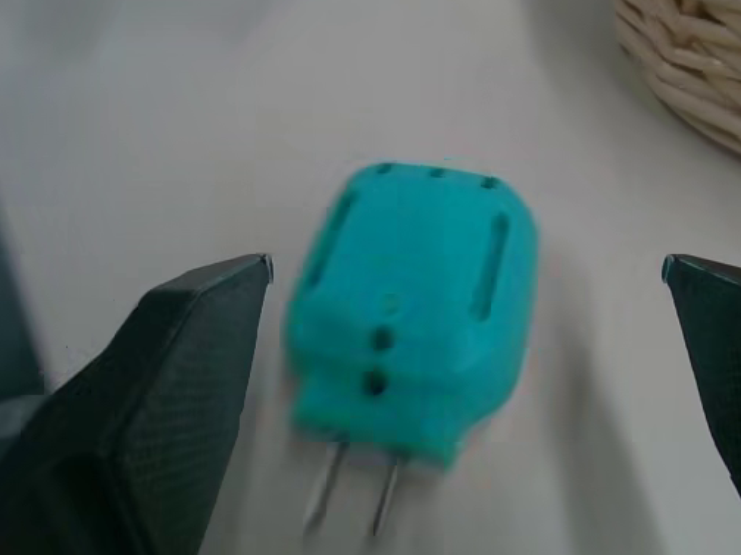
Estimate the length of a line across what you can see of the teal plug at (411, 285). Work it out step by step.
Real size ≈ 6.6 cm
Opposite edges: (399, 469), (419, 167)
Size in the image = √((419 - 399)² + (469 - 167)²) = 303 px
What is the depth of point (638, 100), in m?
0.188
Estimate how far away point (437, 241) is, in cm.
12.0
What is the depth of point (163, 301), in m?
0.072
